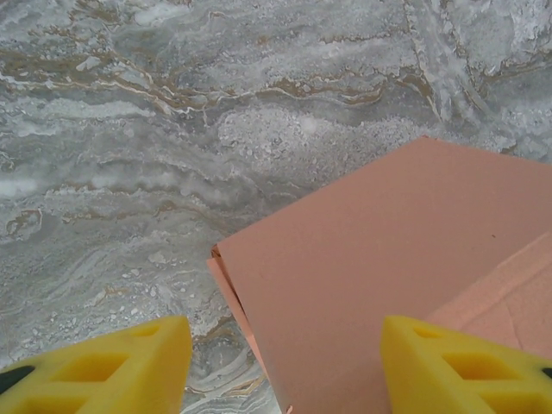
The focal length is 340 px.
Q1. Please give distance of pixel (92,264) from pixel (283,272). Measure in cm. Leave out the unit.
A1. 13.9

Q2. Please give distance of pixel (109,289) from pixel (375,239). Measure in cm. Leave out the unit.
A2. 16.6

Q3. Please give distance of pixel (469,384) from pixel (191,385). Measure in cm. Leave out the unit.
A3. 18.9

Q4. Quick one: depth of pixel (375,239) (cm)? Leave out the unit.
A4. 14.0

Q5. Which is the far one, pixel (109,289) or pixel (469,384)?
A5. pixel (109,289)

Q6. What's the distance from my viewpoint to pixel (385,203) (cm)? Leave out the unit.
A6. 16.1

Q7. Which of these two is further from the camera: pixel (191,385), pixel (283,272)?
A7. pixel (191,385)

